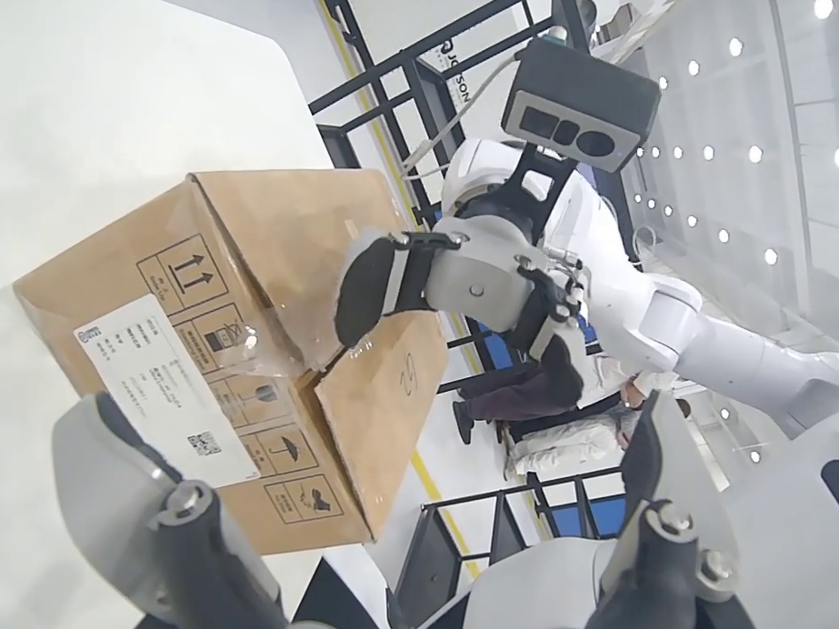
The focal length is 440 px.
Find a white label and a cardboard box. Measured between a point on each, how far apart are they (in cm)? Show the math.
White label: at (133, 345), depth ≈ 25.5 cm
Cardboard box: at (197, 305), depth ≈ 23.6 cm
Difference across the image ≈ 5.5 cm
Depth difference = 25.5 − 23.6 = 1.9 cm
Distance = √(difference across the image² + depth difference²) = √(5.5² + 1.9²) = 5.8 cm
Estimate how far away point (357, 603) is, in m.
0.87
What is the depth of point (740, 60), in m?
4.43
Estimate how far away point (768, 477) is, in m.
0.45
